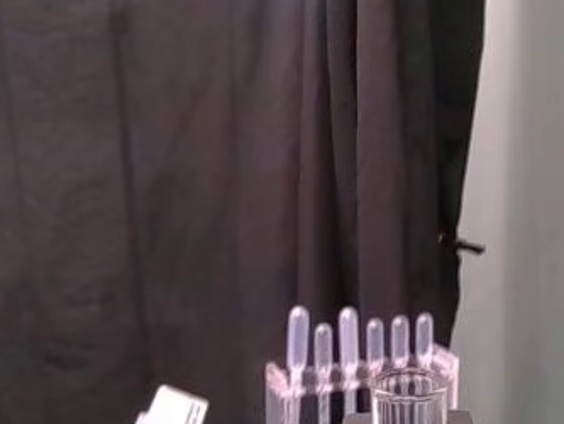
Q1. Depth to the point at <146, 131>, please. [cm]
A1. 120.7 centimetres.

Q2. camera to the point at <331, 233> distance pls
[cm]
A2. 105.8 centimetres.

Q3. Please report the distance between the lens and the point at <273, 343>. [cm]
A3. 117.4 centimetres.

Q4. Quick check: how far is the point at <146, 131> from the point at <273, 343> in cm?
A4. 43.2 centimetres.

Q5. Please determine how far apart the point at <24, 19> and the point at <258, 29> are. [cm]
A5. 39.3 centimetres.

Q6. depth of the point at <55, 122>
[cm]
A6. 120.0 centimetres.

